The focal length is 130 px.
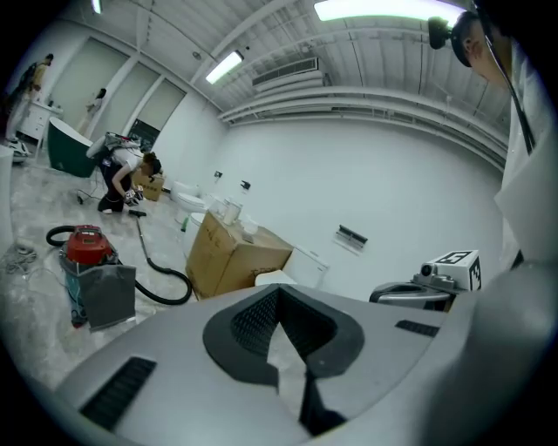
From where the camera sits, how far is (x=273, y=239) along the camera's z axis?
48.90 inches

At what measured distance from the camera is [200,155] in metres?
2.971

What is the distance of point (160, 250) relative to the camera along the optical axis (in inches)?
41.65

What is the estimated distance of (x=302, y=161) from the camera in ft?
5.356

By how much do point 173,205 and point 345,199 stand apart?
3099 millimetres

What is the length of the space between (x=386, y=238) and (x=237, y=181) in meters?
2.320

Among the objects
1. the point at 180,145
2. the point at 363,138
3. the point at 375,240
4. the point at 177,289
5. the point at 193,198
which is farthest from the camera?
the point at 180,145

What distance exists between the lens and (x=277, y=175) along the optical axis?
5.935 ft

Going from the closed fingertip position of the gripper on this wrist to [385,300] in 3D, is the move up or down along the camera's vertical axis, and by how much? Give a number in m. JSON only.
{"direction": "down", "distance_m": 0.028}

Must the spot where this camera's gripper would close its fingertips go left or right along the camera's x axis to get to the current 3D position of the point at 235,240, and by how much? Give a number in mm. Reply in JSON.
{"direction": "left", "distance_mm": 249}

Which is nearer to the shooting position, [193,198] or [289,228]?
[289,228]

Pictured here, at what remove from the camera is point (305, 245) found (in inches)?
54.37

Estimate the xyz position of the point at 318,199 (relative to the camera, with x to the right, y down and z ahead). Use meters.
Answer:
(0.457, -0.232, 1.415)

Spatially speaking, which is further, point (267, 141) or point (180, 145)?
point (180, 145)

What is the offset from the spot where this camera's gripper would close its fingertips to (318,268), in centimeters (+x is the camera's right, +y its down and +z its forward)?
(33.0, 34.3, 91.0)

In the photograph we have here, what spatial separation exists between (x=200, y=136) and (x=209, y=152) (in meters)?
0.496

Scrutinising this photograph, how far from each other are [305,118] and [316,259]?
2111mm

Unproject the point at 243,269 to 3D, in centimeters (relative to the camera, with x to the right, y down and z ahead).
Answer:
(-22.4, 32.5, 82.7)

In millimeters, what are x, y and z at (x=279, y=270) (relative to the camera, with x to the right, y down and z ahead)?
(18, 456, 1157)

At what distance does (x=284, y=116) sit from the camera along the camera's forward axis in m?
2.003

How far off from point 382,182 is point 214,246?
5.203 ft

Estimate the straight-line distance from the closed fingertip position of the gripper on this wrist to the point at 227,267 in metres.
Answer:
0.718

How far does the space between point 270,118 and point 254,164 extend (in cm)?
104.1

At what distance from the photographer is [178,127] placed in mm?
2308

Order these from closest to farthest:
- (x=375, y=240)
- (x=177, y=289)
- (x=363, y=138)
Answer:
(x=177, y=289) → (x=375, y=240) → (x=363, y=138)

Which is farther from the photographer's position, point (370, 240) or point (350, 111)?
point (350, 111)

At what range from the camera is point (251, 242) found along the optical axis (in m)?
0.846
